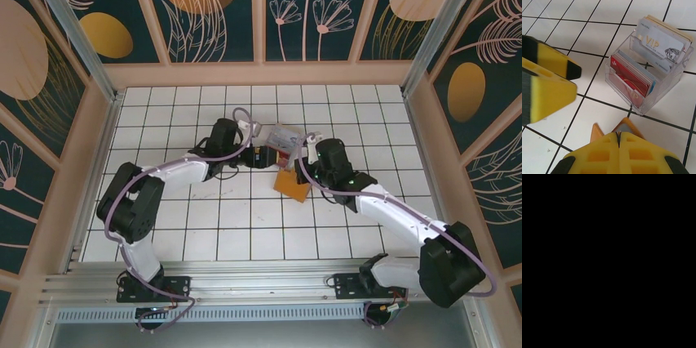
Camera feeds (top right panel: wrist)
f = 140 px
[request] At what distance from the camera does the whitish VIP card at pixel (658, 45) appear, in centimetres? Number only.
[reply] 22.0
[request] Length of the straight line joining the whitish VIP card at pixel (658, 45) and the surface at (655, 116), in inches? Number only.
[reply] 4.5
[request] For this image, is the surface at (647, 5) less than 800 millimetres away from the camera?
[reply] Yes.
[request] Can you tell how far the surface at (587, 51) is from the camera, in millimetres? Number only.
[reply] 347
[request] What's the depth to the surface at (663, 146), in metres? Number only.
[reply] 0.211
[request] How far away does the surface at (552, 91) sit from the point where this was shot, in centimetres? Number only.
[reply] 10.5
